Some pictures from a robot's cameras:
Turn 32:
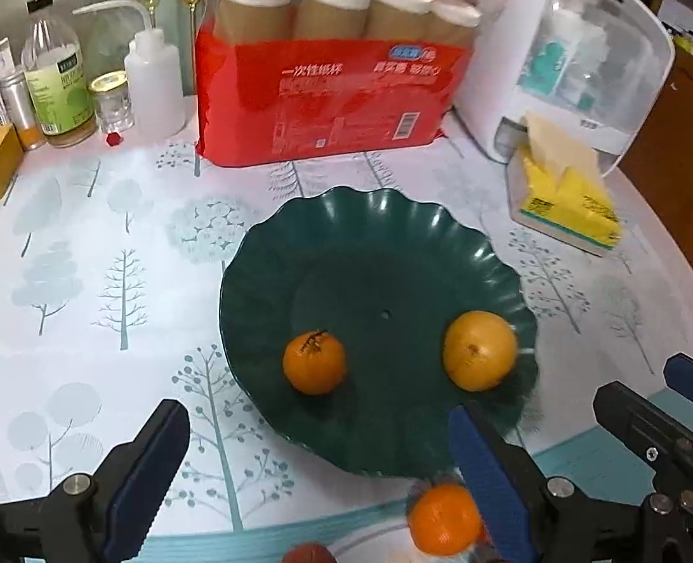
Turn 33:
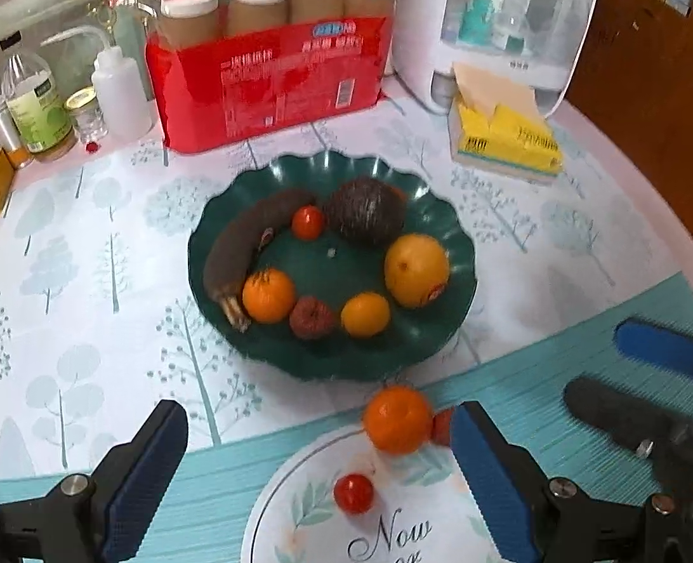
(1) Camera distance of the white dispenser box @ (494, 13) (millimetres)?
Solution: Looks like 429 mm.
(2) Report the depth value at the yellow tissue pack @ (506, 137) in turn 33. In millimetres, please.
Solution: About 397 mm from the camera.
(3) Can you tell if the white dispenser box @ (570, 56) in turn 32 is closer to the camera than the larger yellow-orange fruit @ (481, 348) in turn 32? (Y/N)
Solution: N.
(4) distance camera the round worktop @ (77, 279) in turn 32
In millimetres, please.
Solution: Roughly 267 mm from the viewpoint.
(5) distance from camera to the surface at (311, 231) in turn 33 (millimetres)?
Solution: Maybe 326 mm.
